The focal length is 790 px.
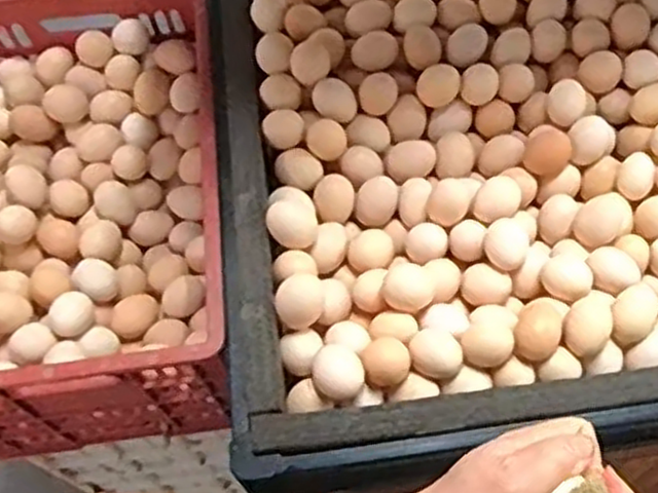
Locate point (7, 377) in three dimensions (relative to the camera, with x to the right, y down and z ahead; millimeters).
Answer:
(-283, 117, 745)

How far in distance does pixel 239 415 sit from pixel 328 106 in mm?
339

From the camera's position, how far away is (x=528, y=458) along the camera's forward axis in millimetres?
375

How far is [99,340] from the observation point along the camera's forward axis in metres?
0.86

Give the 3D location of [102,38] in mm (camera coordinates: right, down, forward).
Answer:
(-264, -246, 981)

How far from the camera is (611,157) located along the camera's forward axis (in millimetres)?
818

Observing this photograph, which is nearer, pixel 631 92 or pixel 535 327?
pixel 535 327

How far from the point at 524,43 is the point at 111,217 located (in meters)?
0.50

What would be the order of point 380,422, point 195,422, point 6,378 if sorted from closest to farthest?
point 380,422, point 6,378, point 195,422

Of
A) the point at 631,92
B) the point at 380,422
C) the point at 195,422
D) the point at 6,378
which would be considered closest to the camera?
the point at 380,422

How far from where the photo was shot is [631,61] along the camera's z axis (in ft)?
2.79

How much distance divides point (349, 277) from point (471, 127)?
229mm

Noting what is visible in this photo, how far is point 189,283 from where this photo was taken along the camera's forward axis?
87.6 cm

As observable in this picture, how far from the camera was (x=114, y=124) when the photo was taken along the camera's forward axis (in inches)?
38.36

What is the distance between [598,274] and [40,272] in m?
0.58

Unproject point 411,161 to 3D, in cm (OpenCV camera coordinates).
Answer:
(8.9, -9.1, 84.3)

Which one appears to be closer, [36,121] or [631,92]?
[631,92]

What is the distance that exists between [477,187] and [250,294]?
0.25 metres

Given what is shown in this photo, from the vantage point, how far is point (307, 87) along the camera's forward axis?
2.768 feet

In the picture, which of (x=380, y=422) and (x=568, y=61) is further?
(x=568, y=61)

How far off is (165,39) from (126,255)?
10.64 inches

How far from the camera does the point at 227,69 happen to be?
0.87 meters

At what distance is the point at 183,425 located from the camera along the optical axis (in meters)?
0.94
